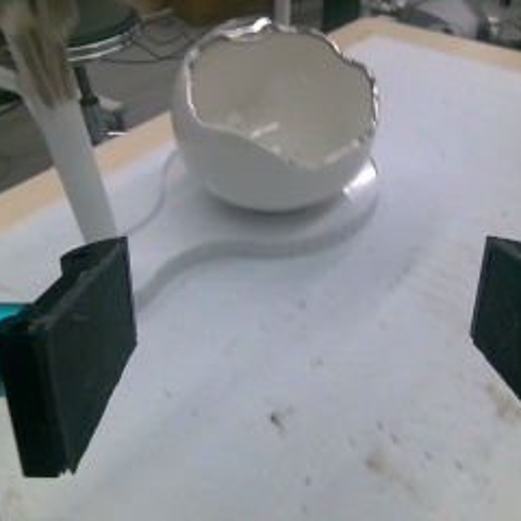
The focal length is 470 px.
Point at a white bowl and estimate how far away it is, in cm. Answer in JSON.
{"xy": [274, 109], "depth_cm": 35.9}
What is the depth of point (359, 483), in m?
0.213
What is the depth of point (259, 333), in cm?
27.5
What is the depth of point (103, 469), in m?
0.219
